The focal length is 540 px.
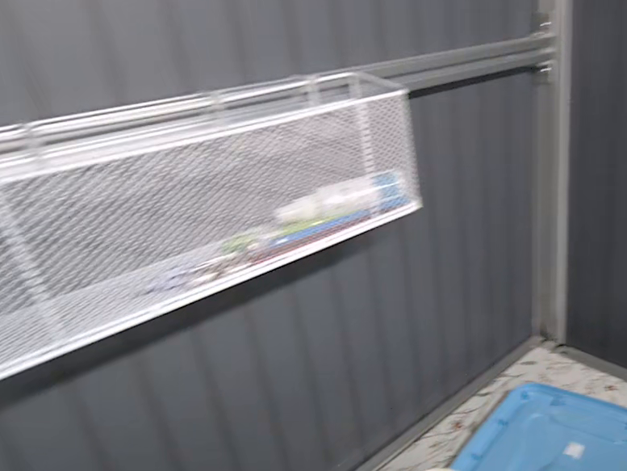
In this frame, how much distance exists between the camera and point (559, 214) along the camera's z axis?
852 millimetres

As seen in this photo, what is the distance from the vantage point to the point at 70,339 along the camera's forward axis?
393 millimetres

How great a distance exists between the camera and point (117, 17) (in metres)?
0.50

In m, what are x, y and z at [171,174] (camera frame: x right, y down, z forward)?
(-0.094, -0.037, 0.429)

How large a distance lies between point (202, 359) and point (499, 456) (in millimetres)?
389

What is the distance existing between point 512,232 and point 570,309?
0.20m

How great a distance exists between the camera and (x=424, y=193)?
0.72m

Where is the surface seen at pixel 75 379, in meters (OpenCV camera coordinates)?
(-0.202, 0.123, 0.530)

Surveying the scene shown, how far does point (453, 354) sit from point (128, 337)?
473mm

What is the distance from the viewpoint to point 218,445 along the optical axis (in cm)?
61.8

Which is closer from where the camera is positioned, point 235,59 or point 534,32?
point 235,59

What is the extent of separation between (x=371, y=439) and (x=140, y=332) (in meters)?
0.36

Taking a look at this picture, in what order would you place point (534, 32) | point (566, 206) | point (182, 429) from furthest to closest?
point (566, 206)
point (534, 32)
point (182, 429)

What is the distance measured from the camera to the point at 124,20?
0.50 m

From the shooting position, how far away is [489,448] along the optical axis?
26.56 inches

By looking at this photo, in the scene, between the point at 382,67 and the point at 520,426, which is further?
the point at 520,426

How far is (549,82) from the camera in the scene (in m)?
0.80

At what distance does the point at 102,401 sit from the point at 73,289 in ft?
0.63

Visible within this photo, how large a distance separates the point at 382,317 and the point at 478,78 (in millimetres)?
331

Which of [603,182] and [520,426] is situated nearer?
[520,426]

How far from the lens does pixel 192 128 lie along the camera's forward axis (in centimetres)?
52.0

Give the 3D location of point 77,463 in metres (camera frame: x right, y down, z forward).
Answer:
(-0.209, 0.199, 0.541)

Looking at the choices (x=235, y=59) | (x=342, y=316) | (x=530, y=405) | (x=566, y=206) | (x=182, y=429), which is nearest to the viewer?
(x=235, y=59)
